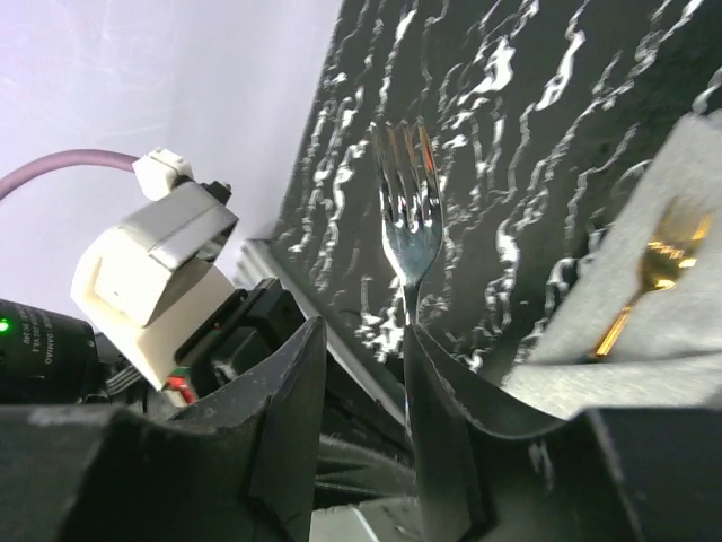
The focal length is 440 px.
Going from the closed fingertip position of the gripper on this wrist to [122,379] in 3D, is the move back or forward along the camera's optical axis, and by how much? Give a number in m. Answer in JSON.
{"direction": "forward", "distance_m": 0.056}

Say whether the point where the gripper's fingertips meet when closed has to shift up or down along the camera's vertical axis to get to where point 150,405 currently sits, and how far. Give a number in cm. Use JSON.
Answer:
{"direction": "down", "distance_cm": 4.0}

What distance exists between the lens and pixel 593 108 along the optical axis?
0.960 ft

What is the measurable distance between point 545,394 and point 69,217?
1.763 ft

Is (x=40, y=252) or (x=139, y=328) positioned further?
(x=40, y=252)

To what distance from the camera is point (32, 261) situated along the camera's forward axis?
1.694 feet

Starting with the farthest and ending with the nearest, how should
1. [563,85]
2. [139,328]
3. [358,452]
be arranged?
1. [563,85]
2. [358,452]
3. [139,328]

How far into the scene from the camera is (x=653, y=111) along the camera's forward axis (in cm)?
26.6

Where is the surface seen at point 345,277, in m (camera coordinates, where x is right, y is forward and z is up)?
(-0.022, 0.497, -0.002)

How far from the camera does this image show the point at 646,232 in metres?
0.26

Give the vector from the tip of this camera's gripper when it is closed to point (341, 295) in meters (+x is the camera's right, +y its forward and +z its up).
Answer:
(-0.026, 0.356, -0.003)

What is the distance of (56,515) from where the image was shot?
0.097 ft

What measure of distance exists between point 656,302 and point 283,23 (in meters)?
0.48

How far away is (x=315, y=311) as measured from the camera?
21.40 inches

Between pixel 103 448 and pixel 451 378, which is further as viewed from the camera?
pixel 451 378

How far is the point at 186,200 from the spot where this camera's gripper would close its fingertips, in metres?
0.08

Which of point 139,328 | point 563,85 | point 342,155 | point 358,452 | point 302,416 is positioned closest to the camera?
point 302,416

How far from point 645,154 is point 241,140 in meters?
0.46

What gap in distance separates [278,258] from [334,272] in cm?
12.9

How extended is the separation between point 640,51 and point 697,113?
0.178 feet

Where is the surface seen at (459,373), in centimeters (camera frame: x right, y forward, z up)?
(2.1, 9.9, -2.2)

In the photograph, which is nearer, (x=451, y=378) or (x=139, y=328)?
(x=451, y=378)

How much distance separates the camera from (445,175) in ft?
1.27

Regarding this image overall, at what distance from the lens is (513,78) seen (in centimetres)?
33.5

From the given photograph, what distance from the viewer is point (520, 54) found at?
1.083 ft

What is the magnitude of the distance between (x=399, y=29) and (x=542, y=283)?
0.913ft

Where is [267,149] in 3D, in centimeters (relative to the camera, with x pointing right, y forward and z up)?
(-13.3, 60.3, 17.2)
